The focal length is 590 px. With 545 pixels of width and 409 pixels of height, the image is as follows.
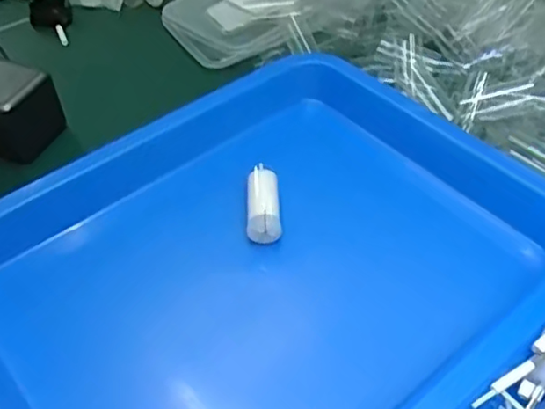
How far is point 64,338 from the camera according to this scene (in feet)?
1.292

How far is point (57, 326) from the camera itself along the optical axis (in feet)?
1.276

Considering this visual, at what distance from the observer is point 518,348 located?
0.291 metres

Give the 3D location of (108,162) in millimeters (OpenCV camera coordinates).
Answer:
(-107, -28, 383)

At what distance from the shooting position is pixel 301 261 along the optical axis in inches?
18.11

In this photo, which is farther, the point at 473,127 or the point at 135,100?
the point at 135,100

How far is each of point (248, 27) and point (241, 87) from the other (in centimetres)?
11.2

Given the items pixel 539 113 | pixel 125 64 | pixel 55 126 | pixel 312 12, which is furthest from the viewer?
pixel 125 64

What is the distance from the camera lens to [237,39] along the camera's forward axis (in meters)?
0.519

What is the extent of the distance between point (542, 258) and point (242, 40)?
0.998 ft

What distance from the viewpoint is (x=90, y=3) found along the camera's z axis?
59.7cm

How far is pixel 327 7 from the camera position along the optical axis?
529 millimetres

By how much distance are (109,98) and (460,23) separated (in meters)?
0.344

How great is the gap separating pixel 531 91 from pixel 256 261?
235 millimetres

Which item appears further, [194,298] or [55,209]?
[194,298]

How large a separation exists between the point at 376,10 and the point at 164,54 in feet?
0.730

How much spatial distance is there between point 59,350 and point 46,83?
0.189 meters

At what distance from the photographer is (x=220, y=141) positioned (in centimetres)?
42.8

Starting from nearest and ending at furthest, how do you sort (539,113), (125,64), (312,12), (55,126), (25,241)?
(25,241) → (539,113) → (55,126) → (312,12) → (125,64)

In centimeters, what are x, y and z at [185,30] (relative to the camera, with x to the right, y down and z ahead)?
(-8.1, -16.3, 54.9)

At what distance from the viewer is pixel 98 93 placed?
59.5 centimetres

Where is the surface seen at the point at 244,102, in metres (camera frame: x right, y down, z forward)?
(-0.021, -0.075, 0.435)

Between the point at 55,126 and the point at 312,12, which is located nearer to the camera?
the point at 55,126
